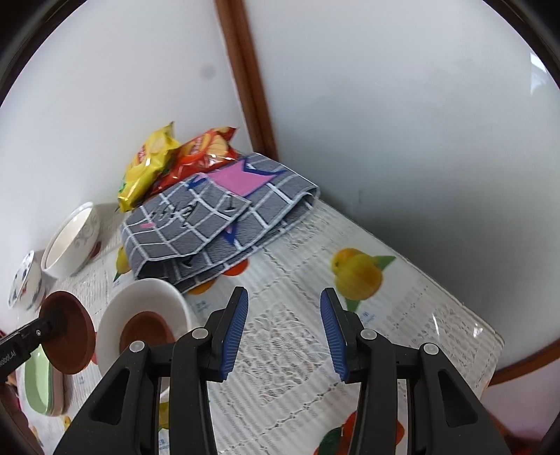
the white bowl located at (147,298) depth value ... 180 mm
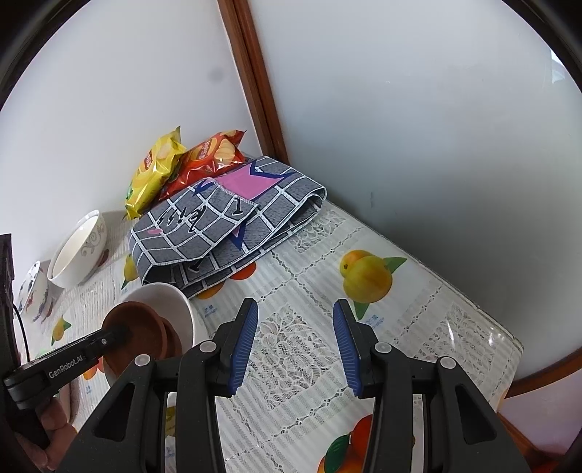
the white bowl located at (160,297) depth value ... 187 mm
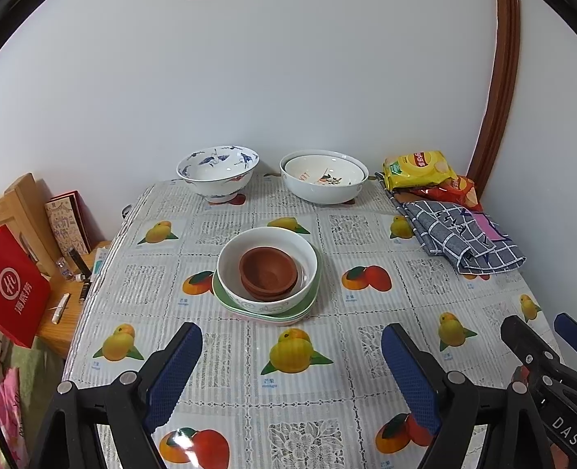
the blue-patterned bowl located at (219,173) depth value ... 582 mm
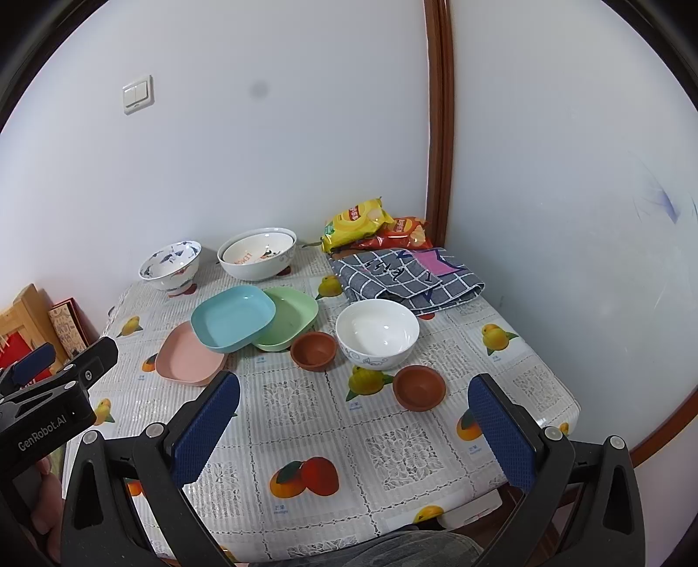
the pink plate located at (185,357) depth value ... 400 mm
